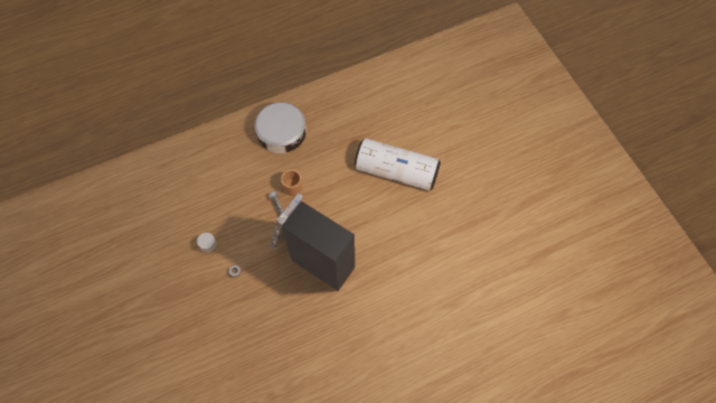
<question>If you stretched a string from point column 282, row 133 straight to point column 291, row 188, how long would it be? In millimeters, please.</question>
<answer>101</answer>
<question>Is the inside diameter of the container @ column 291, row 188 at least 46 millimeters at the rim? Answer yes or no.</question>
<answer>No</answer>
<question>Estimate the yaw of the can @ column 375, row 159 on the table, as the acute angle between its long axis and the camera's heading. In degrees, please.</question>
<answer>72</answer>
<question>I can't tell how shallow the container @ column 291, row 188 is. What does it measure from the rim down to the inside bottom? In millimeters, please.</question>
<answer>27</answer>
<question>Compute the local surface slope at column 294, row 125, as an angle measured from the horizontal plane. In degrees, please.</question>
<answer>1</answer>
